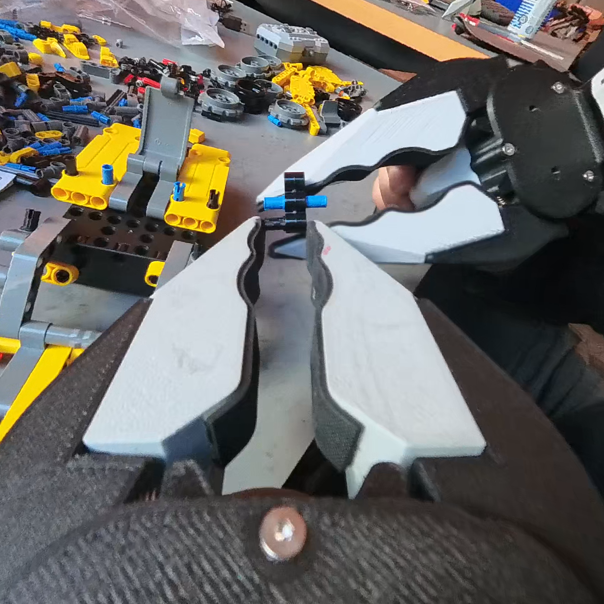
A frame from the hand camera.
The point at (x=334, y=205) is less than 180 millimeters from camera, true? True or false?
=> false
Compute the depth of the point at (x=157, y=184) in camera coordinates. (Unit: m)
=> 0.183 meters
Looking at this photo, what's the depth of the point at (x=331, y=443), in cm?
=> 7.8 centimeters
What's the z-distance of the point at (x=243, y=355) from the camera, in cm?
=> 8.1 centimeters
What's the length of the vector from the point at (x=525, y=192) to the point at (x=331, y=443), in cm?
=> 15.0 centimeters
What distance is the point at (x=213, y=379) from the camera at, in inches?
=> 3.0 inches
